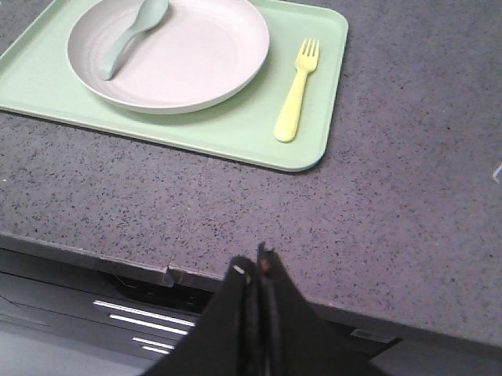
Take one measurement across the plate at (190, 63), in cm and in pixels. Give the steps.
Physical size ≈ 21.1 cm
Edges: (67, 57), (265, 57)
Apparent size = 265 − 67 = 198 px
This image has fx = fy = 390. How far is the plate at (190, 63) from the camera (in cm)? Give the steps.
Distance from the camera = focal length × physical size ÷ apparent size = 390 × 21.1 ÷ 198 = 41.6 cm
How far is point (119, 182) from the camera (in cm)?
36.4
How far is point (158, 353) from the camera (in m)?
0.830
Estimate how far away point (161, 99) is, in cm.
41.9
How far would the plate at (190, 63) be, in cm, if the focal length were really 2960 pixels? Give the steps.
Distance from the camera = focal length × physical size ÷ apparent size = 2960 × 21.1 ÷ 198 = 315.4 cm
